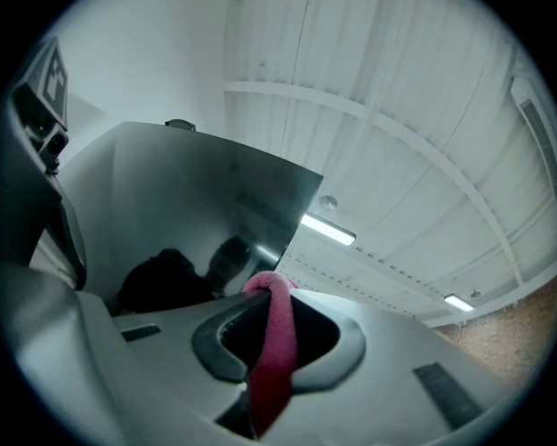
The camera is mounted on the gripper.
### Depth to the point at [350, 163], please. Round it. Answer in a sentence.
That's 1.2 m.

### Of the point at [211, 119] and the point at [229, 128], which one is farther from the camera? Tell me briefly.
The point at [229, 128].

### What's the 3D distance the point at [350, 163] to the point at [229, 128]? Round it. Tell me briefly.
1.5 m or so.

### What's the distance from my viewpoint to the point at [362, 208]? Round it. Answer in a sentence.
Its depth is about 1.5 m.

### How far into the scene is the point at [280, 134], counting from the camera? Round it. Tell me briefly.
Roughly 1.3 m.

### the point at [325, 272] or the point at [324, 174] nearer to camera
Tell me briefly.
Closer: the point at [324, 174]

### How far do you reckon the point at [324, 174] is from the point at [362, 208]? Round it. Tell me briefly.
Roughly 0.6 m in a straight line.

